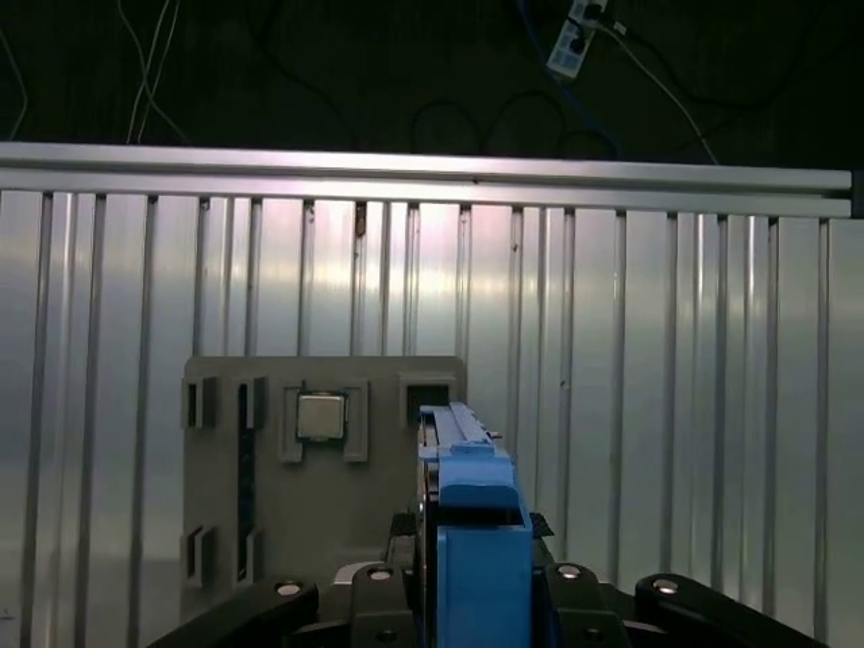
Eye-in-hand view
What's the actual width across the small chip? Measure in centimeters. Number only. -> 3.4
Give an estimate of the distance between the grey fixture at (324,466) and the disk at (471,512). Measure in centimeters. Number only. -> 28.4
